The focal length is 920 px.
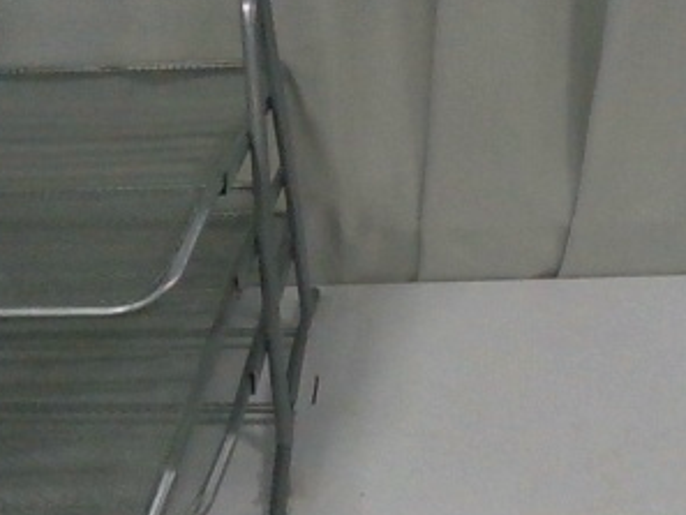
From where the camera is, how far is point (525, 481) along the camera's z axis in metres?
0.519

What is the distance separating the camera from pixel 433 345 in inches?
25.91

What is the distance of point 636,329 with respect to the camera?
26.32 inches

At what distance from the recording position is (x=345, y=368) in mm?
634

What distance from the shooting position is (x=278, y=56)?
2.185 feet

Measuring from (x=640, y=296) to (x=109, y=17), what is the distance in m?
0.441

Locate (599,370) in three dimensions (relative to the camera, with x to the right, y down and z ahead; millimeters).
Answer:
(176, 78, 621)

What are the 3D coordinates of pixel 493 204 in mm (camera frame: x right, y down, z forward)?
(115, -39, 712)

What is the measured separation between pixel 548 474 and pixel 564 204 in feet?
0.840

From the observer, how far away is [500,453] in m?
0.544

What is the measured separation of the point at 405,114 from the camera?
2.261 ft

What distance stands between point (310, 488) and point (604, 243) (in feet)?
1.096

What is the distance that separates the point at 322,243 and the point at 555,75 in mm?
216

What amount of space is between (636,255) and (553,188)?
92mm

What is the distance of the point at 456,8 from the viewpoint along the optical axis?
2.143 ft

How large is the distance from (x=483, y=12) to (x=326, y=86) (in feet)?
0.398

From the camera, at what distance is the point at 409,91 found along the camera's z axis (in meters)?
0.681

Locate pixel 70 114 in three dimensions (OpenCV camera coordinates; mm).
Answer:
(-195, -101, 681)
